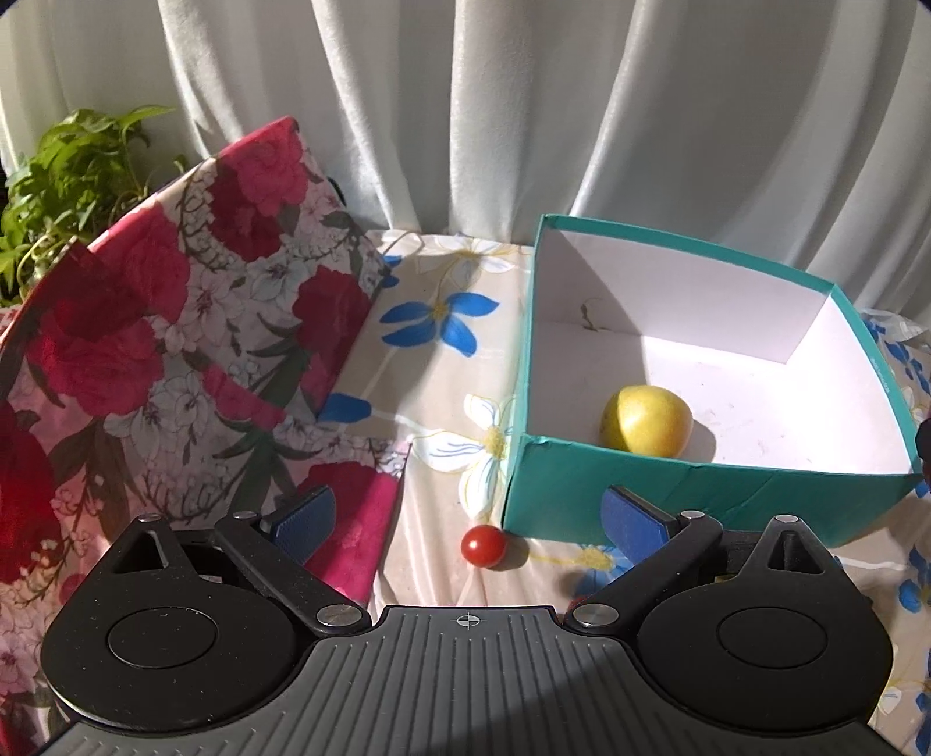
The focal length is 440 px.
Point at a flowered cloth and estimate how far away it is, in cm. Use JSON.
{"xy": [443, 373], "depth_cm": 34.8}
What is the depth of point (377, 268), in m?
0.41
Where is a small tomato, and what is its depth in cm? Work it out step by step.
Position in the image: (483, 545)
Edge pixels: (461, 540), (506, 553)
Apparent span = √((506 - 461)² + (553 - 540)²) = 47 px
Real span ≈ 2.7 cm
Depth = focal length × real span / apparent span = 440 × 2.7 / 47 = 25.3 cm
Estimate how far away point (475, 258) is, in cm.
45.3
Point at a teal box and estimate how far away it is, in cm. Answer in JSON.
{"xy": [699, 486], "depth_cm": 18.1}
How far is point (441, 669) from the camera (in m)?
0.05
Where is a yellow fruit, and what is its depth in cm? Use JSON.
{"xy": [646, 419], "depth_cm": 25.6}
